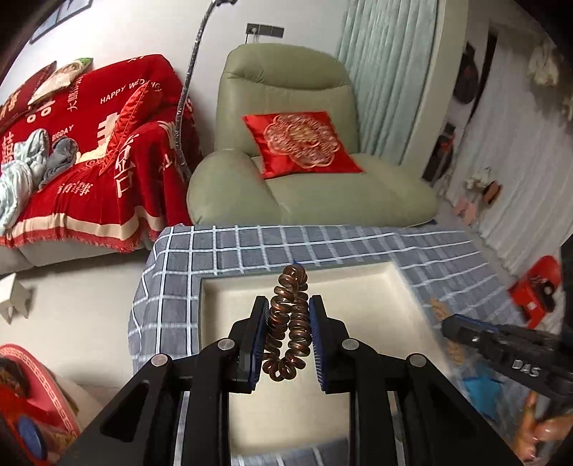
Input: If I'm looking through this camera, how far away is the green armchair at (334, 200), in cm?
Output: Roughly 67.8 cm.
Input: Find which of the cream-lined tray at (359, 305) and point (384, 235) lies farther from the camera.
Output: It would be point (384, 235).
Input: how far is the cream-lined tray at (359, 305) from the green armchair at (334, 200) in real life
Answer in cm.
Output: My estimate is 44.0 cm.
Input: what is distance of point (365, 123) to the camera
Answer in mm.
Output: It's roughly 1155 mm from the lens.
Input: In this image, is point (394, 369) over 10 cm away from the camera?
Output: nope
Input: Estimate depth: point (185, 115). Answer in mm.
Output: Roughly 992 mm.
